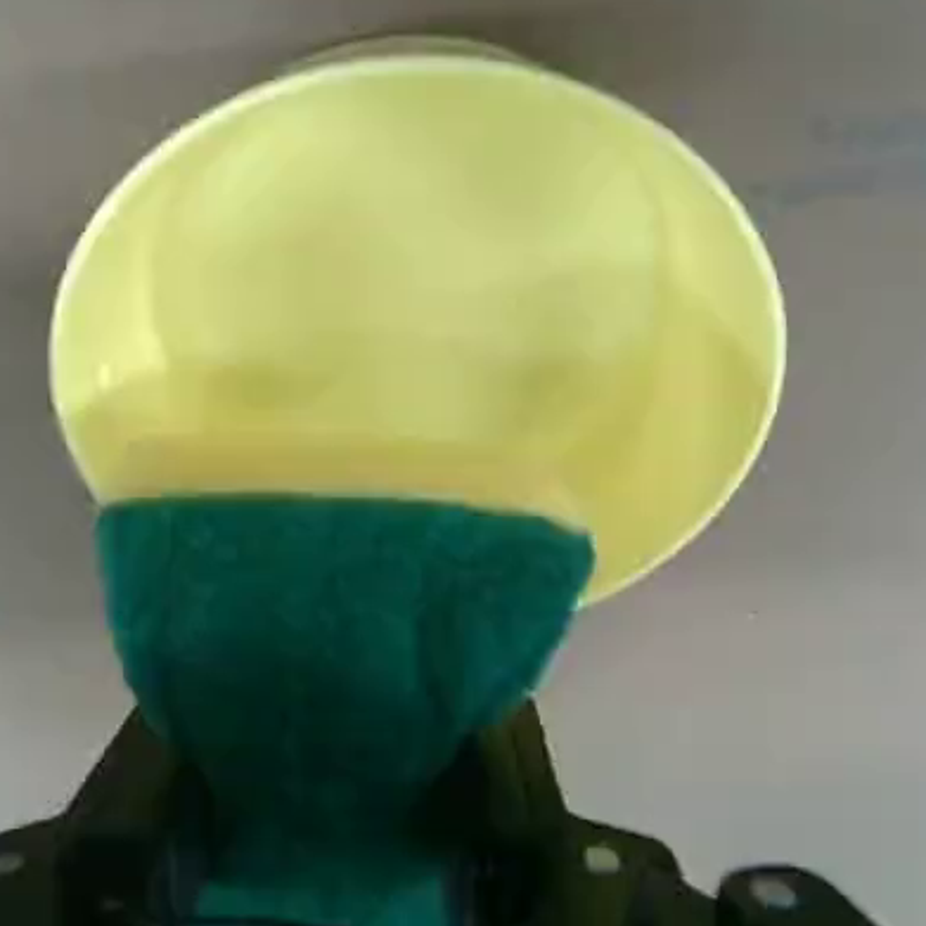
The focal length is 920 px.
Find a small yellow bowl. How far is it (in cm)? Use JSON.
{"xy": [422, 268], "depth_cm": 17.6}
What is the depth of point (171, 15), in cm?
15.2
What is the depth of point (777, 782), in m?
0.324
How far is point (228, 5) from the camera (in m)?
0.152
